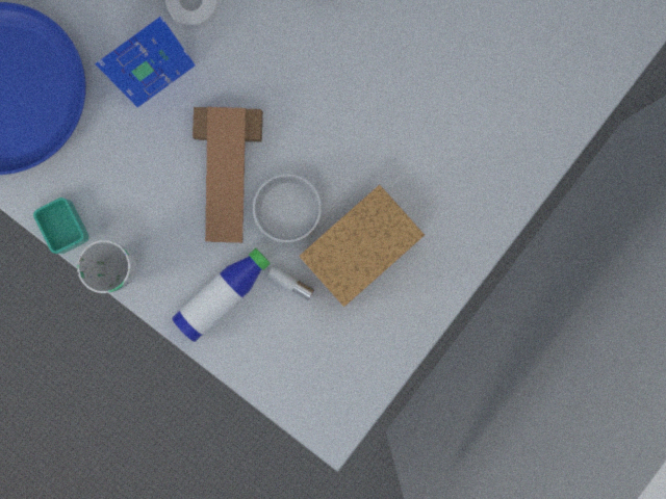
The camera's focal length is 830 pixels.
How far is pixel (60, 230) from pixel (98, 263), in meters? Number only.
0.078
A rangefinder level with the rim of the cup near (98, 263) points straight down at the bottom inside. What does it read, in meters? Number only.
0.081
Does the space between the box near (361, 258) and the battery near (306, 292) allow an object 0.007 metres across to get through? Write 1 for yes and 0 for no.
1
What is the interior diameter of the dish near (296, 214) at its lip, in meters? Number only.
0.086
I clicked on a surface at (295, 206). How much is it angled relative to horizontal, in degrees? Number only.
0
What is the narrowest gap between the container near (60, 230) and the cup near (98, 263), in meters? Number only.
0.032
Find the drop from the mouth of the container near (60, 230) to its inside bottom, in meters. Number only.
0.022
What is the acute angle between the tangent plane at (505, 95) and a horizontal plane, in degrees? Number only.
0
